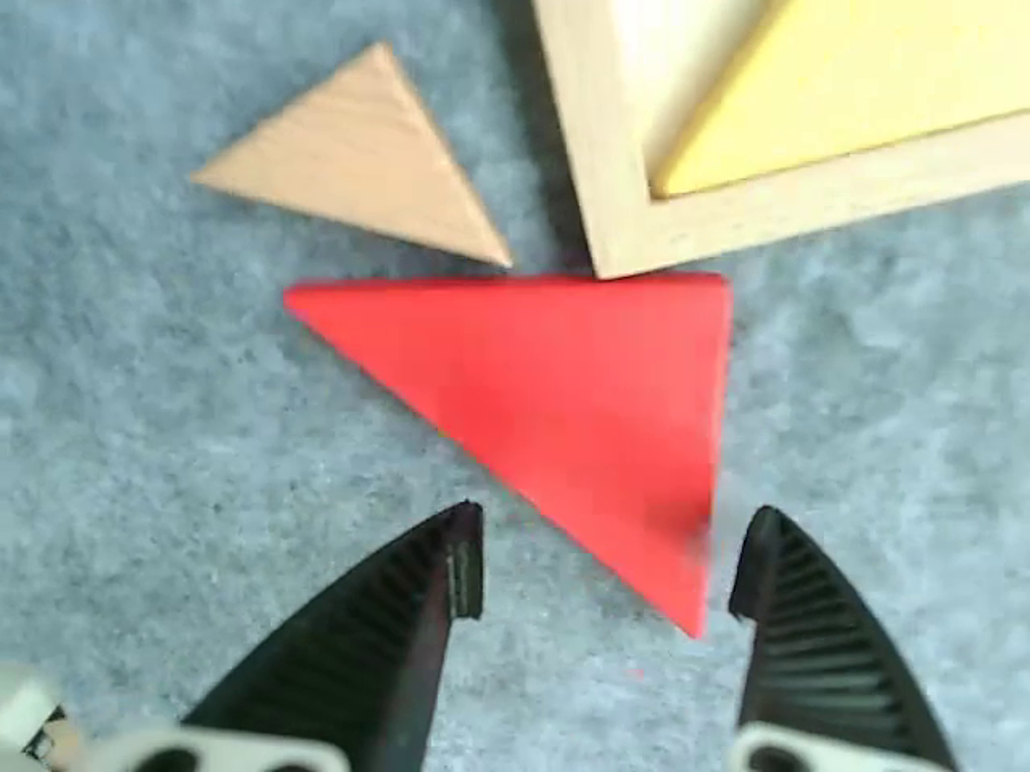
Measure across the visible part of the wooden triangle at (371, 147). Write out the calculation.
Physical size ≈ 2.3 cm
Endpoints: (351, 224), (395, 58)
Apparent size = √((395 − 351)² + (224 − 58)²) = 172 px
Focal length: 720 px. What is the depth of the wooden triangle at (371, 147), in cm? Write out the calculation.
Distance from the camera = focal length × physical size ÷ apparent size = 720 × 2.3 ÷ 172 = 9.6 cm
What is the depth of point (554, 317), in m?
0.111
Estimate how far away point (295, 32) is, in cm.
10.3
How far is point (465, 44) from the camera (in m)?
0.103
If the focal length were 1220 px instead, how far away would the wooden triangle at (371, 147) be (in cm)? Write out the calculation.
Distance from the camera = focal length × physical size ÷ apparent size = 1220 × 2.3 ÷ 172 = 16.3 cm
